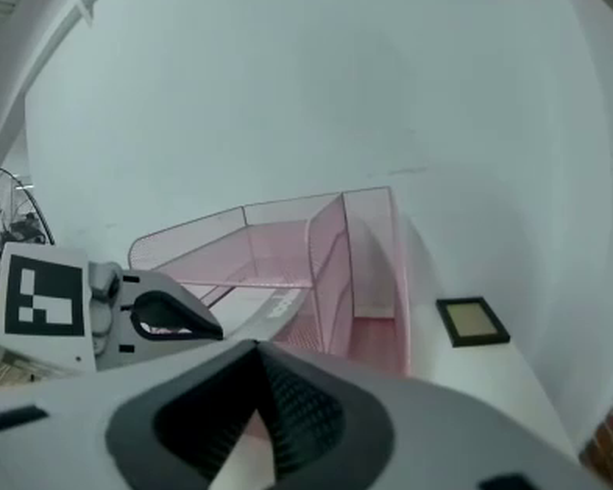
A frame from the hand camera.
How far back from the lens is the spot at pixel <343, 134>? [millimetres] The spot at pixel <343, 134> sits about 463 millimetres away.
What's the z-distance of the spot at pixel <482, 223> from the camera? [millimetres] About 448 millimetres.
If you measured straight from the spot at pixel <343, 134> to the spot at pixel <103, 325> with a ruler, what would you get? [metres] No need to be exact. I get 0.50 metres.
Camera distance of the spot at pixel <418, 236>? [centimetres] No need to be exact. Its depth is about 49 centimetres.
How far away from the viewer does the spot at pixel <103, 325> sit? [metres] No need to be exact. The camera is 0.13 metres from the spot at pixel <103, 325>.
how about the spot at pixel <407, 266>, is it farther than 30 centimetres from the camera Yep
